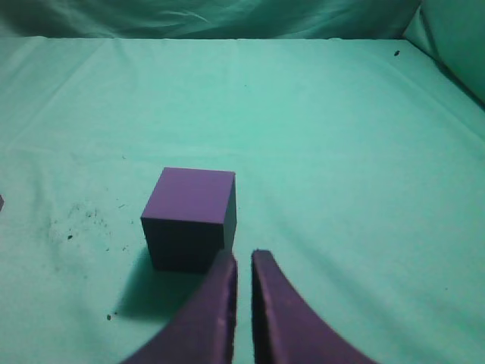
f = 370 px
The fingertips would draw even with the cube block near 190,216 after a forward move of 0.110 meters.
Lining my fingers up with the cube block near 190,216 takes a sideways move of 0.031 meters to the left.
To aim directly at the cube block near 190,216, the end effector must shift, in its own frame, down.
